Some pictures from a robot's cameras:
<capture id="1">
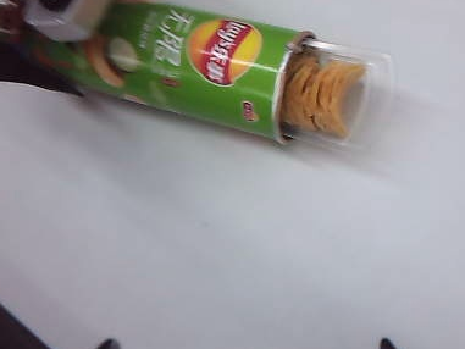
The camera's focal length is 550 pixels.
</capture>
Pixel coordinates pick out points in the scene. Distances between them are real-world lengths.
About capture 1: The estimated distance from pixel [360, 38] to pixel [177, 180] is 16.0 centimeters.
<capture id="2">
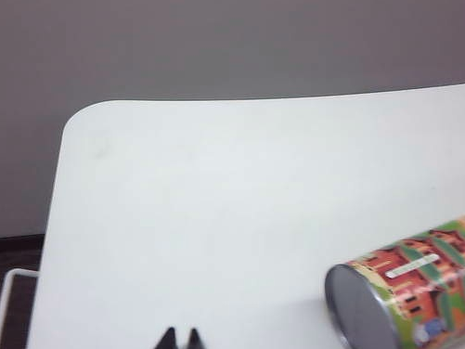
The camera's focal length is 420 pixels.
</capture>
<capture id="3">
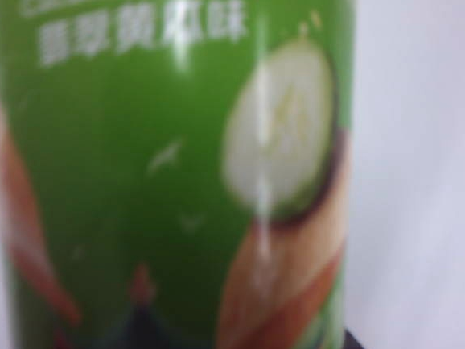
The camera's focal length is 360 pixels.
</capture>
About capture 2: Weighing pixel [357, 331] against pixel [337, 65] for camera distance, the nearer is pixel [357, 331].
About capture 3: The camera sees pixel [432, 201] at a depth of 13.8 centimeters.
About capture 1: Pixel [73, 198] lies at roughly 41.9 centimeters from the camera.
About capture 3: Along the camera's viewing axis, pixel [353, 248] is 14.2 centimeters out.
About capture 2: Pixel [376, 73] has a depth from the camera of 90.1 centimeters.
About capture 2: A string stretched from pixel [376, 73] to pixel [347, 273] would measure 74.7 centimeters.
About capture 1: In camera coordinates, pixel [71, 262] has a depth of 40.3 centimeters.
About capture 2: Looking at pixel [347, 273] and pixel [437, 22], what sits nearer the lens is pixel [347, 273].
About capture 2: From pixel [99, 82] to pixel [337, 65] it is 48.3 centimeters.
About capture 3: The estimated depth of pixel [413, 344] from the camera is 15.2 centimeters.
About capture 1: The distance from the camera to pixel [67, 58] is 37.0 centimeters.
